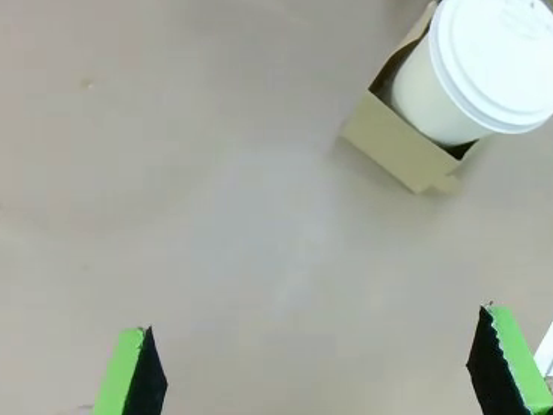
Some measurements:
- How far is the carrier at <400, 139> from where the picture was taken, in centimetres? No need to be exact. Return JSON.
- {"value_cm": 37}
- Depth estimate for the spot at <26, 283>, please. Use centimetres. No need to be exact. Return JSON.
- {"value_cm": 40}
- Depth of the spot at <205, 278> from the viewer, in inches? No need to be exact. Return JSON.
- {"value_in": 16}
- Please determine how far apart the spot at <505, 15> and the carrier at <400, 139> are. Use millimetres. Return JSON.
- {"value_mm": 125}
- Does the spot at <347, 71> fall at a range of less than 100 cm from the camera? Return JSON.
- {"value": true}
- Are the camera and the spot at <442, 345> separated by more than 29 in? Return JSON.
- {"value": false}
